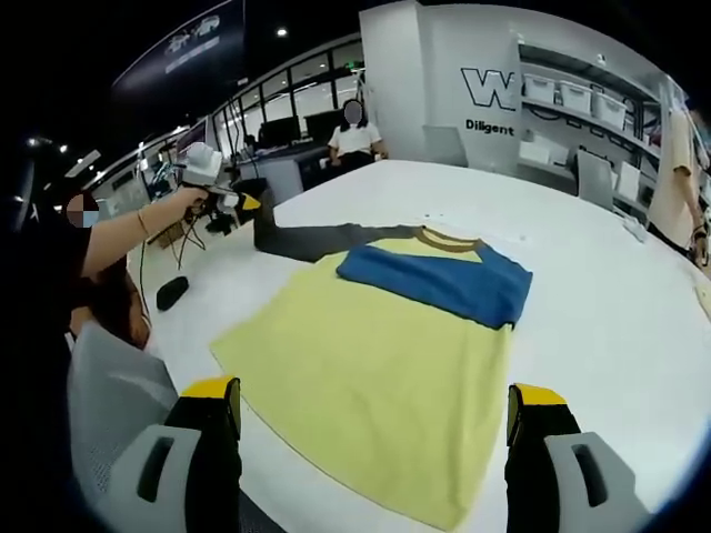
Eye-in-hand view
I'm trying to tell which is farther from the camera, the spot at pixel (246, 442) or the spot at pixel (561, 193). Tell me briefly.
The spot at pixel (561, 193).
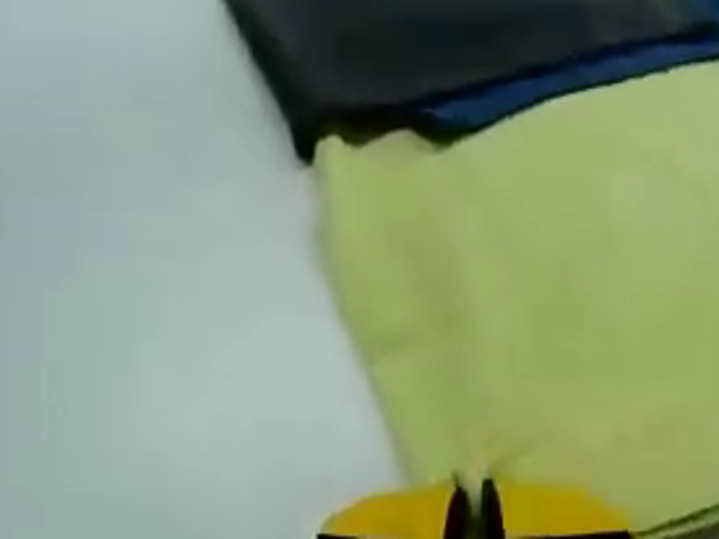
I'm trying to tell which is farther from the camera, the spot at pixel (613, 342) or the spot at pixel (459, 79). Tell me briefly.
The spot at pixel (459, 79).
